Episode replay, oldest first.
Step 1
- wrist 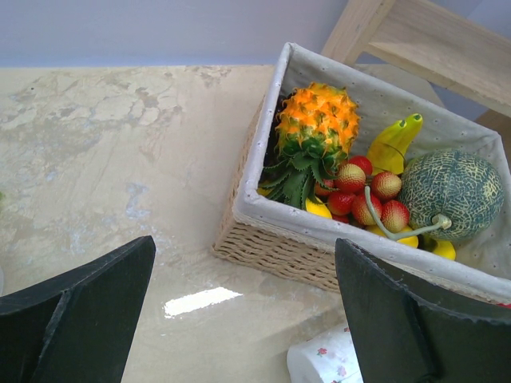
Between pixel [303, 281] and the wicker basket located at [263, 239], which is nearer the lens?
the wicker basket located at [263, 239]
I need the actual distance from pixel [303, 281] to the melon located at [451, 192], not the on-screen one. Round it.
22 centimeters
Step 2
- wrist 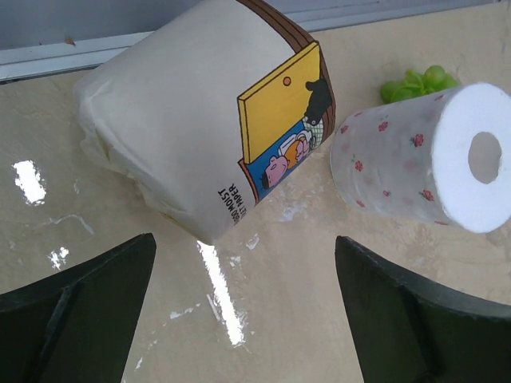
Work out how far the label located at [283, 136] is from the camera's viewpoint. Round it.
17 centimeters
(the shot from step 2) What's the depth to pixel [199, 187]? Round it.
15 centimeters
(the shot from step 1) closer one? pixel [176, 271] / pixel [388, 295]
pixel [388, 295]
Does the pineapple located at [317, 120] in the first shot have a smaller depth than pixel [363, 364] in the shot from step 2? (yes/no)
no
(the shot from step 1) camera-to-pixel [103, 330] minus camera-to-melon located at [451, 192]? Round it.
-26 centimeters
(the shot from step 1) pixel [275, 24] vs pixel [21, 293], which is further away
pixel [275, 24]
